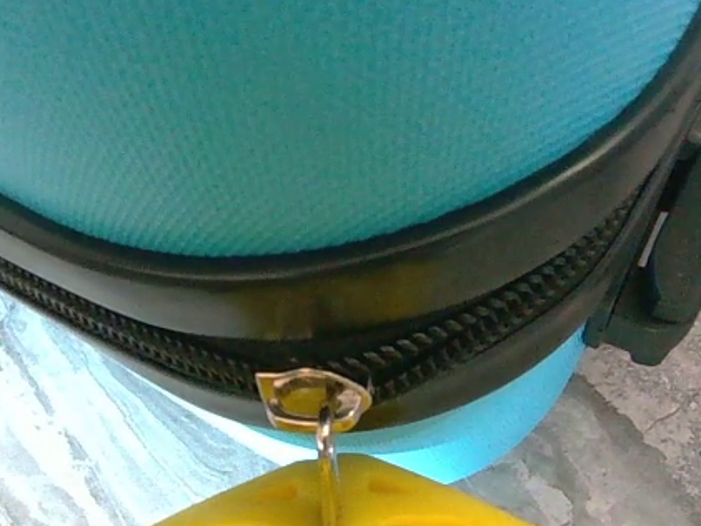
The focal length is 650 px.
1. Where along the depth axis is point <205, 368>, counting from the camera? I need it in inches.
2.9 inches
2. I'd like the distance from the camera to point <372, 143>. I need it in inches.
2.0 inches
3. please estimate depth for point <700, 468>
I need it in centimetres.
16.0 centimetres
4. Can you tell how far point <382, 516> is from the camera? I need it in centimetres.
7.4 centimetres
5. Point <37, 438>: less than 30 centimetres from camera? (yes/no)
Yes
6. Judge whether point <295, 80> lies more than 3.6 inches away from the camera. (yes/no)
No
